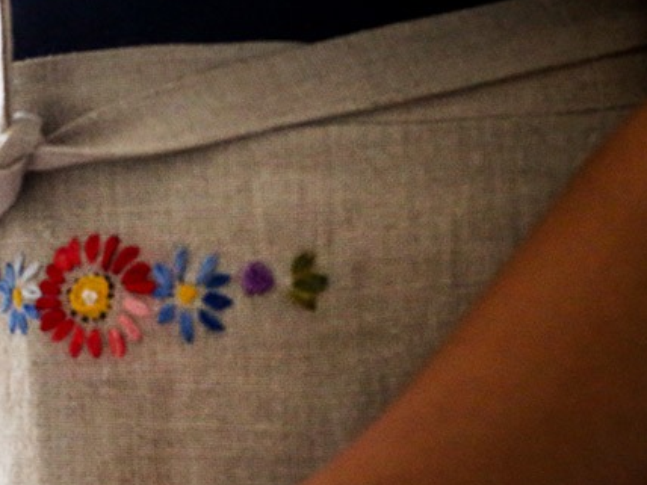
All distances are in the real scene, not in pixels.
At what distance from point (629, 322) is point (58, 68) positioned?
229 millimetres

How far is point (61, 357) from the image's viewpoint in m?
0.55

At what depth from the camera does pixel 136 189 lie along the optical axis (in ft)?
1.82

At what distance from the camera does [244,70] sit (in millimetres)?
548

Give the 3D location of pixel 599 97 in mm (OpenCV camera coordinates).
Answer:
(83, -44, 555)

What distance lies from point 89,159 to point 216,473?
0.35 feet

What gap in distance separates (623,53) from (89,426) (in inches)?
7.8

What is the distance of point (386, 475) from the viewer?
0.41m

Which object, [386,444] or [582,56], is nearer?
[386,444]

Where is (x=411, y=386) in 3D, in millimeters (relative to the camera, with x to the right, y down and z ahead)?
(21, 35, 437)

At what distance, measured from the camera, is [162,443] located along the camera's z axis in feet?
1.77

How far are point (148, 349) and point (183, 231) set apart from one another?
1.5 inches

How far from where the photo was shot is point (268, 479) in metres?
0.53

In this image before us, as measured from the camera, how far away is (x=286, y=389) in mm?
534

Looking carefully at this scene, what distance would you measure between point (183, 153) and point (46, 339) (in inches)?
2.9

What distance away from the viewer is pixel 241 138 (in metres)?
0.54

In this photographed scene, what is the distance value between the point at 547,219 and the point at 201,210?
132 millimetres

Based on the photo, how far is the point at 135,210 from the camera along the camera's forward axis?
554 mm

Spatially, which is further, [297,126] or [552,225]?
[297,126]

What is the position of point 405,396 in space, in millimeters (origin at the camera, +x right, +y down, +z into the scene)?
(20, 37, 432)

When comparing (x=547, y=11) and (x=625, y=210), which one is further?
(x=547, y=11)
